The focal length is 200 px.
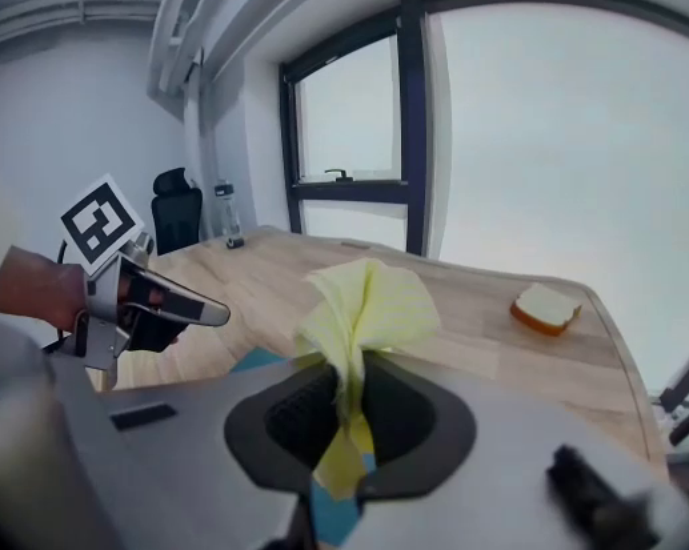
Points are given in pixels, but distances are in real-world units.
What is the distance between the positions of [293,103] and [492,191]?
4.253 feet

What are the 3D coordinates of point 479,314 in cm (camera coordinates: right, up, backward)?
(22.8, -7.3, -30.3)

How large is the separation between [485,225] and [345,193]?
718mm

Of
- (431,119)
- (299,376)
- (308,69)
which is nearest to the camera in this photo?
(299,376)

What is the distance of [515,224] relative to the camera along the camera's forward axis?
2.023 feet

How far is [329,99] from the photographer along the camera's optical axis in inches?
35.50

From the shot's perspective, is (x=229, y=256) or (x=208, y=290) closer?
(x=208, y=290)

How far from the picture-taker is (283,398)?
0.207 ft

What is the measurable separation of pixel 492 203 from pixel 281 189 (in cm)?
124.4

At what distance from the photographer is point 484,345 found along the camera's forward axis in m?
0.25

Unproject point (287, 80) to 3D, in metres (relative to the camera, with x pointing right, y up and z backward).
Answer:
(-0.405, 1.271, -0.956)

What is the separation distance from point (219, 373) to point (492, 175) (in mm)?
968

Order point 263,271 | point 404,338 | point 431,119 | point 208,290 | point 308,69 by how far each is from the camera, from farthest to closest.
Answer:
point 308,69 > point 431,119 > point 263,271 > point 208,290 > point 404,338

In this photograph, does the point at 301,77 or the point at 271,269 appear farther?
the point at 301,77

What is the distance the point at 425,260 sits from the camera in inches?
20.49

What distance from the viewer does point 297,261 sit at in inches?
22.63

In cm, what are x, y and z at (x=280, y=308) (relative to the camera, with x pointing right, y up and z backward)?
(-12.0, -6.4, -37.2)

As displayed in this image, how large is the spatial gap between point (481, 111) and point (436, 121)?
0.624 ft

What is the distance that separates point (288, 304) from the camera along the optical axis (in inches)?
15.10

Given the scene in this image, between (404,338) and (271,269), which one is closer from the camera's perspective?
(404,338)

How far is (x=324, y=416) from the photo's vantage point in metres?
0.09

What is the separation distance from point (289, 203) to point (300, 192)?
0.424 ft

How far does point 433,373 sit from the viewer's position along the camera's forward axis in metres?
0.08
